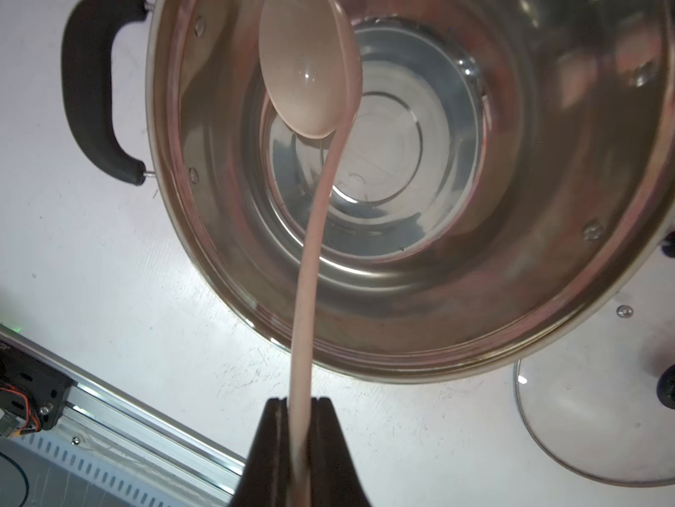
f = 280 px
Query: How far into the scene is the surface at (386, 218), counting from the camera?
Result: The depth is 26.7 centimeters.
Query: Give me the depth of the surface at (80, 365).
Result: 29.2 centimeters, roughly.
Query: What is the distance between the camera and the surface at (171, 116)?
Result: Estimated at 14.5 centimeters.
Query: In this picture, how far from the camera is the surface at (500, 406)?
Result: 31.0 centimeters, roughly.
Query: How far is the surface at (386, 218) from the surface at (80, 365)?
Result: Roughly 36.7 centimeters in a straight line.
